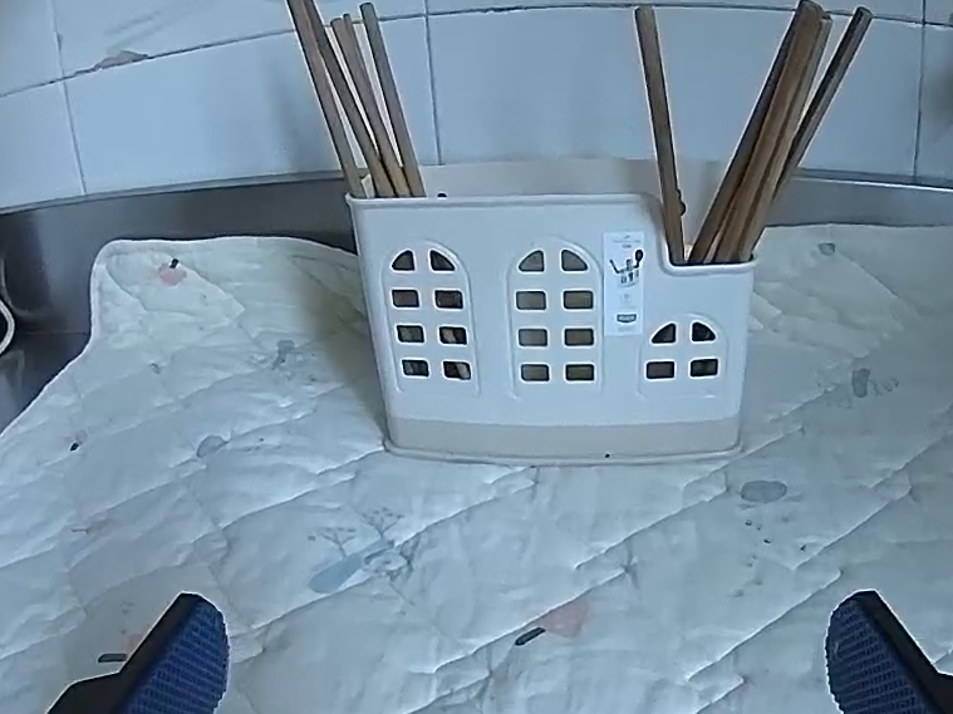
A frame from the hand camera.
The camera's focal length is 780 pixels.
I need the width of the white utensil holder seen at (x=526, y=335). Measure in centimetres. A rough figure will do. About 19 cm.
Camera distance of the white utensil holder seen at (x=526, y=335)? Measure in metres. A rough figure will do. Around 0.37 m.
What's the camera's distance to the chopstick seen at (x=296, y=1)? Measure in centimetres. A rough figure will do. That's 30 cm.
